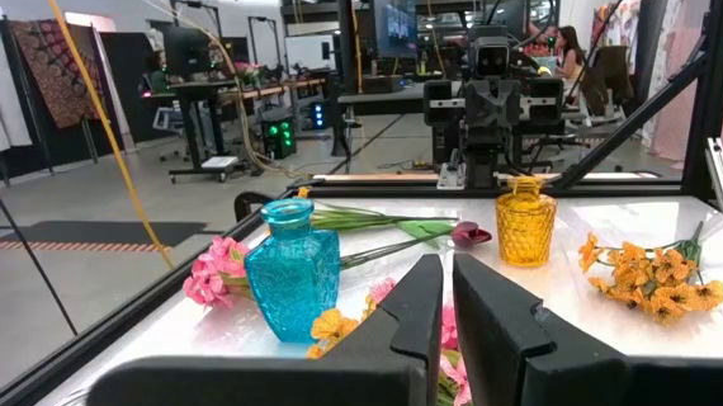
Measured along its longest side, the amber vase is about 106 millimeters.
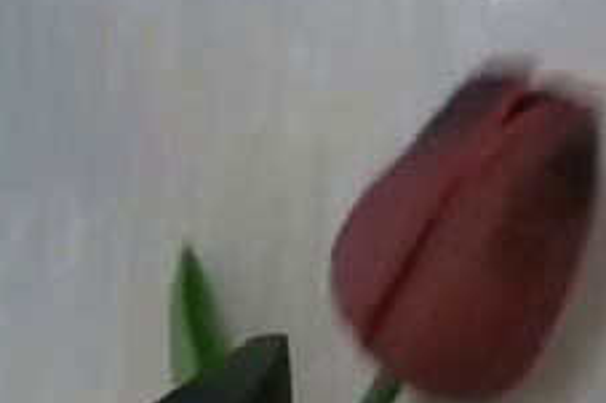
Measured along its longest side, the dark magenta tulip bud is about 45 millimeters.
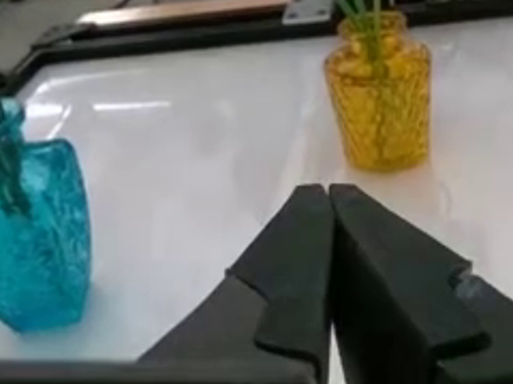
Measured along its longest side, the yellow vase is about 103 millimeters.
